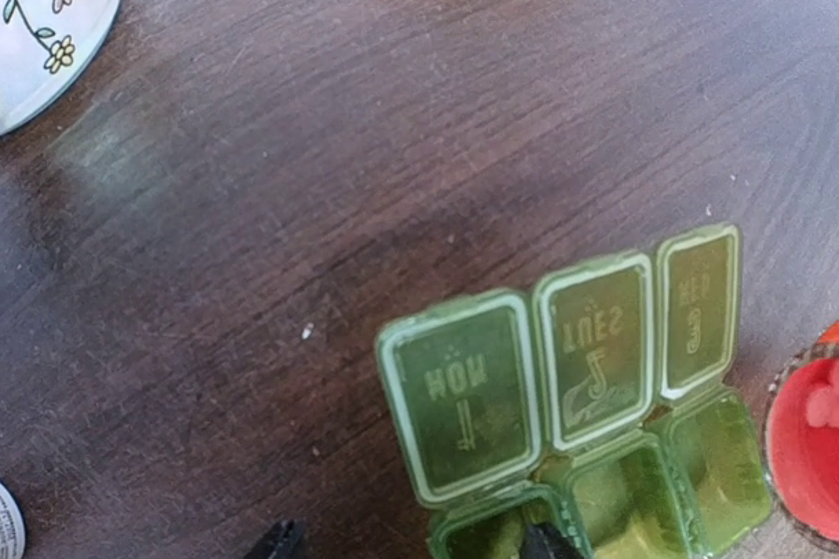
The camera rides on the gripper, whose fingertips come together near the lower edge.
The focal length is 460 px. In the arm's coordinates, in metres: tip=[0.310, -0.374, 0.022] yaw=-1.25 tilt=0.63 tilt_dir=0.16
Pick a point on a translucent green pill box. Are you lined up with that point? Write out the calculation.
Translucent green pill box: pixel (571, 404)
Where the gripper would land if lowered straight down: (410, 533)
Error right in the image ≈ 0.030 m
Error up in the image ≈ 0.032 m
Image right, in the arm's axes = (cos(yaw), sin(yaw)) = (cos(-1.25), sin(-1.25)) = (0.315, -0.949)
Image up, in the arm's axes = (-sin(yaw), cos(yaw)) = (0.949, 0.315)
Move = error right · image right + error up · image up = 0.030 · (0.315, -0.949) + 0.032 · (0.949, 0.315) = (0.040, -0.018) m
New position = tip + move = (0.310, -0.374) + (0.040, -0.018) = (0.350, -0.392) m
Length of the move = √(0.040² + (-0.018)²) = 0.044 m
Lined up (within 0.02 m)? 0.044 ≥ 0.02, so no
